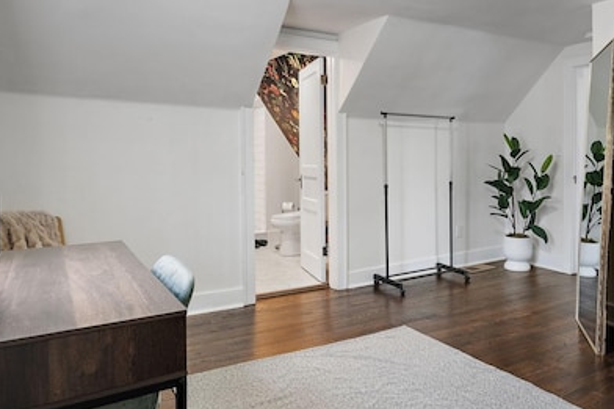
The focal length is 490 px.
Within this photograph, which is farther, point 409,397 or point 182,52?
point 182,52

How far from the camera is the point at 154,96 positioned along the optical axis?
370 centimetres

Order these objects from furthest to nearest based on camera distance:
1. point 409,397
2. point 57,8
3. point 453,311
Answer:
point 453,311
point 57,8
point 409,397

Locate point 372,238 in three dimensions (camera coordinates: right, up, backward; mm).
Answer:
(632, -320, -4672)

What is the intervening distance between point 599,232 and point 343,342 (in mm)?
1802

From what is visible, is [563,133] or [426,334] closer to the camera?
[426,334]

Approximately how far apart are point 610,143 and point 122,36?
10.2 ft

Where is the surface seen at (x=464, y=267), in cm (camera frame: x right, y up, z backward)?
(170, -67, -517)

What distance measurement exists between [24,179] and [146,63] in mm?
1064

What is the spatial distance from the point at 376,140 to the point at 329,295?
1481mm

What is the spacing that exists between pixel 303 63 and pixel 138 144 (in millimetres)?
2780

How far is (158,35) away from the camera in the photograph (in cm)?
329

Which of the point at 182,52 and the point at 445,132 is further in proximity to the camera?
the point at 445,132

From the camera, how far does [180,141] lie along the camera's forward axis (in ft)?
12.7

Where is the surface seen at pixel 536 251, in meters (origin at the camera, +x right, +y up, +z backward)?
(2.48, -0.51, -5.09)

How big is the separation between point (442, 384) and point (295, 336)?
1136 mm

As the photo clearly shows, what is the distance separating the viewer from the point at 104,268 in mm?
1675

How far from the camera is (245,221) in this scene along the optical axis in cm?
411

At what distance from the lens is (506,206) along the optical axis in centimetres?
512

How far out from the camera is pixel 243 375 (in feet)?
9.32

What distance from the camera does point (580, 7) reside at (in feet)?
10.7

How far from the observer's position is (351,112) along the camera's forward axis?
4.42 m

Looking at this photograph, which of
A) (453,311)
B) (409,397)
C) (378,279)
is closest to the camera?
(409,397)
